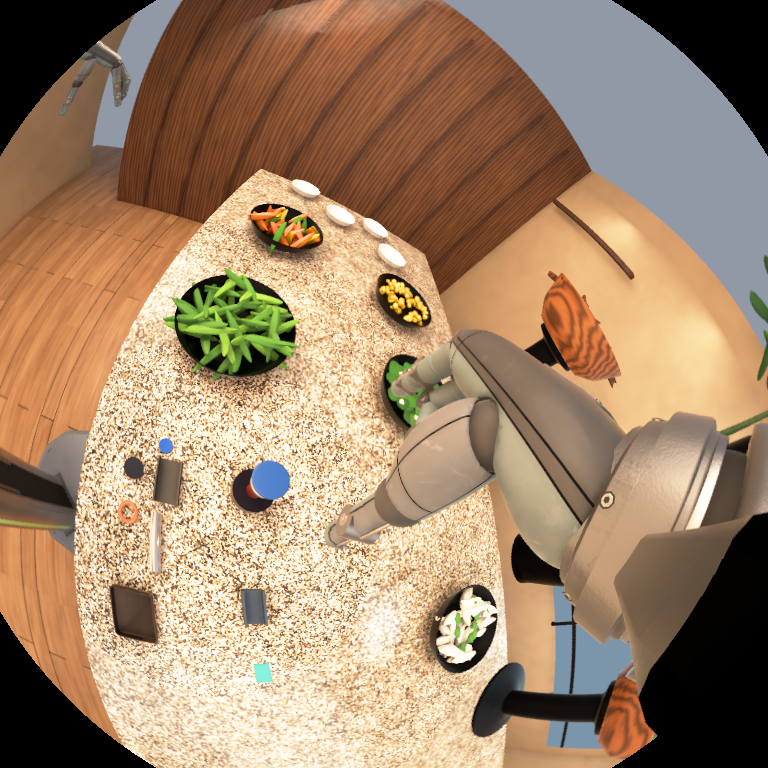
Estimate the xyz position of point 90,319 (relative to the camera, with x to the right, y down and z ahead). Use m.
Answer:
(-1.954, -0.430, 0.977)

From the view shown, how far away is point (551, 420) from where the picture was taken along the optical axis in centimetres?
6.2

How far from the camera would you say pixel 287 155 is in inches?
61.19

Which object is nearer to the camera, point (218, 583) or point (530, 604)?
point (218, 583)

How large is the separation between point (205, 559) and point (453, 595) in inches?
28.16

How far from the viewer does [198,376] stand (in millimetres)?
585

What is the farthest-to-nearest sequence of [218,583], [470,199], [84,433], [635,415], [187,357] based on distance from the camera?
[470,199], [635,415], [84,433], [187,357], [218,583]

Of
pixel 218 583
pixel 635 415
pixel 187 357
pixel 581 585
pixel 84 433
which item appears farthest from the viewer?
pixel 635 415

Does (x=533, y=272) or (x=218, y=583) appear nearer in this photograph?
(x=218, y=583)

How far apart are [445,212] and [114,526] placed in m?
2.945

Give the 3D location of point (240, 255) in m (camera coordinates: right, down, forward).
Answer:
(-0.548, -0.491, 0.846)

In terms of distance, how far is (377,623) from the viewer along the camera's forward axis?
0.537 m

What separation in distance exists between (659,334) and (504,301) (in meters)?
1.477

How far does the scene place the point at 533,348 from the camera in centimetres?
112.2

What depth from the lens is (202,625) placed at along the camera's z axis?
0.309m

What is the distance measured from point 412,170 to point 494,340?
246.0 cm

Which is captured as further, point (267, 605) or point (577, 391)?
point (267, 605)

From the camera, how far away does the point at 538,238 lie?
2.077m

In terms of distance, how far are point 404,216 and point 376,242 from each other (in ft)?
3.140

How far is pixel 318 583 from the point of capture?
524 mm

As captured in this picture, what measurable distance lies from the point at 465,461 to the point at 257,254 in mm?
1115

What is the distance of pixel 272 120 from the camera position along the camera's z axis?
4.086ft

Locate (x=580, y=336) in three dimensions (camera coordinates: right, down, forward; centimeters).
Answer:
(73.8, -17.8, 81.3)
